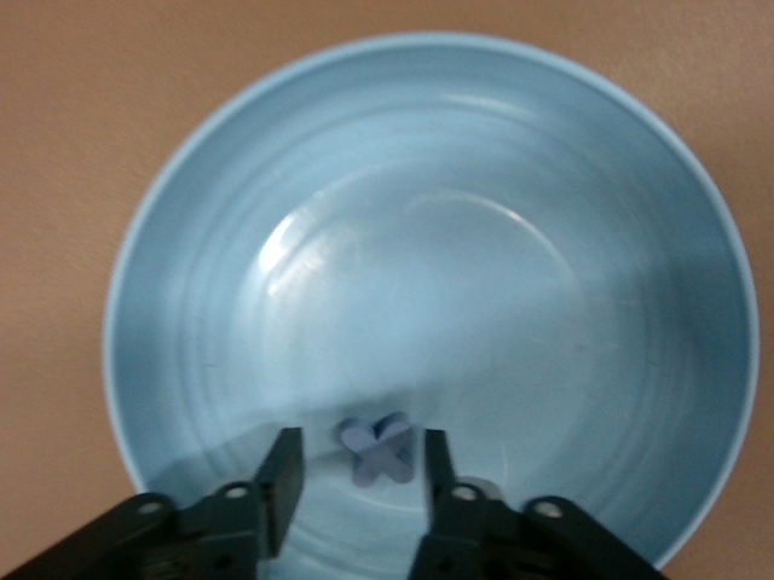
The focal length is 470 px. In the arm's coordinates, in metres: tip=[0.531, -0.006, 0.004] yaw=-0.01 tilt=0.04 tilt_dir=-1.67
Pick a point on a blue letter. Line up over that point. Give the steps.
Blue letter: at (374, 447)
Spot straight below the gripper: (361, 468)
Offset right in the picture ≈ 0.005 m
Offset up in the picture ≈ 0.008 m
Picture right, in the arm's axes = (cos(yaw), sin(yaw)) = (cos(-0.01), sin(-0.01)) = (1.000, -0.010)
Picture up, in the arm's axes = (-sin(yaw), cos(yaw)) = (0.010, 1.000)
Move = offset right · picture right + offset up · picture up = 0.005 · (1.000, -0.010) + 0.008 · (0.010, 1.000) = (0.005, 0.008) m
Target = tip + move = (0.531, -0.006) + (0.005, 0.008) = (0.536, 0.002) m
Length of the move = √(0.005² + 0.008²) = 0.009 m
Lined up already (within 0.02 m)? 0.009 < 0.02, so yes
